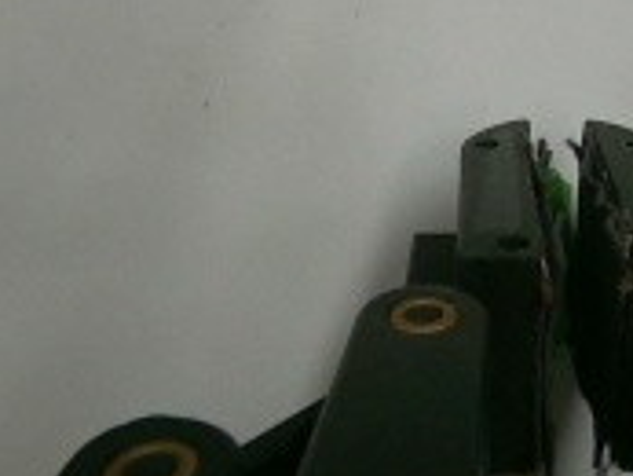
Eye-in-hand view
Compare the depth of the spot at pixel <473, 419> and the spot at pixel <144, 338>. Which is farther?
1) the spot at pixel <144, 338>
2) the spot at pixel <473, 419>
1
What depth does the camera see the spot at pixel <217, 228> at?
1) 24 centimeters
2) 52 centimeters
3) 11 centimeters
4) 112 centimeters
3
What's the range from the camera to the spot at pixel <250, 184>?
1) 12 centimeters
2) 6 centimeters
1
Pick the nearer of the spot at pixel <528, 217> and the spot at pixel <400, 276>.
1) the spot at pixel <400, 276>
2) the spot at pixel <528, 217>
2
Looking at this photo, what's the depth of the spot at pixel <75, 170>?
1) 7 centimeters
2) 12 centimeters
2
